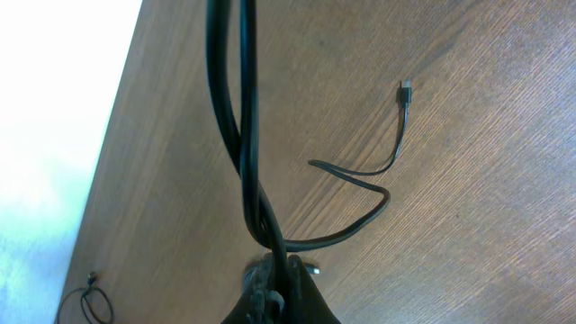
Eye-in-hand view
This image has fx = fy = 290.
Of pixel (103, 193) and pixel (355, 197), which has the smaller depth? pixel (355, 197)
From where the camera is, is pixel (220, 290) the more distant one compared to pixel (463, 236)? yes
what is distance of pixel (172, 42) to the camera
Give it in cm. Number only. 44.1
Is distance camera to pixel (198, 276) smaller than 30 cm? no
